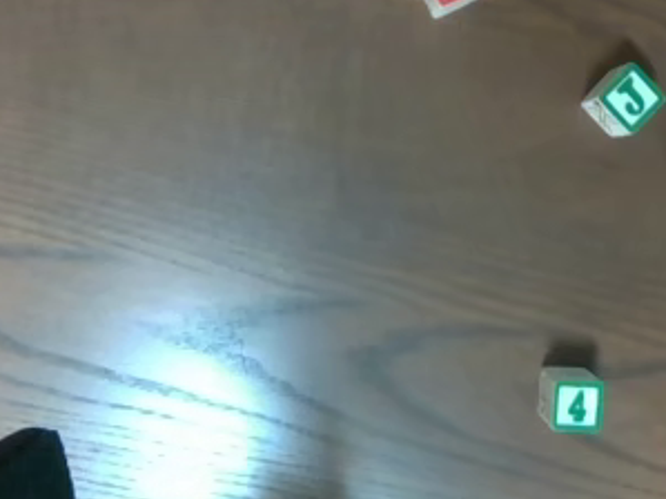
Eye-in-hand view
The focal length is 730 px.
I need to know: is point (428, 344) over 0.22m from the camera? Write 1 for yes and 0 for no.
1
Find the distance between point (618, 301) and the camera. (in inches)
I'd estimate 17.0in.
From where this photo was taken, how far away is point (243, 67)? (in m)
It's 0.423m away.
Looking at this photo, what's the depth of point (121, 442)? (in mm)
It's roughly 445mm from the lens.
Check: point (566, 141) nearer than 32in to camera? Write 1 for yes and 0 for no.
1
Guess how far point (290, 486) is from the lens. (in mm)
Approximately 446mm.
